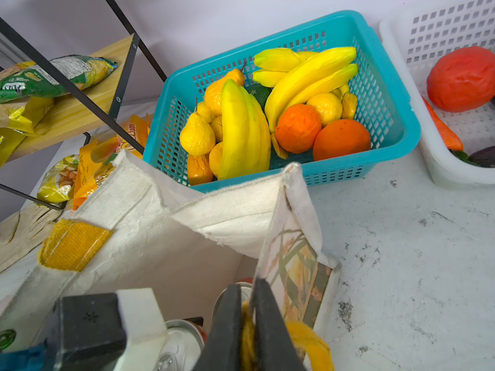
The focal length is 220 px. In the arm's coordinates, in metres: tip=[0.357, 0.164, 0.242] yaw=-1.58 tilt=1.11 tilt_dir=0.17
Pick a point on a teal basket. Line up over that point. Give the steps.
Teal basket: at (389, 110)
Where the gripper would land: (305, 317)
Gap right in the picture ≈ 0.135 m
Gap up in the picture ≈ 0.182 m
Picture right, in the arm's axes = (cos(yaw), sin(yaw)) = (cos(-1.58), sin(-1.58)) = (-0.009, -1.000)
Picture up, in the arm's axes = (-sin(yaw), cos(yaw)) = (1.000, -0.009)
Move = gap right × picture right + gap up × picture up = 0.135 × (-0.009, -1.000) + 0.182 × (1.000, -0.009) = (0.181, -0.137) m
Goal = tip + move = (0.357, 0.164) + (0.181, -0.137) = (0.538, 0.027) m
Distance to move = √(0.181² + (-0.137)²) = 0.227 m
Lined up before moving (within 0.02 m)? 0.227 ≥ 0.02, so no
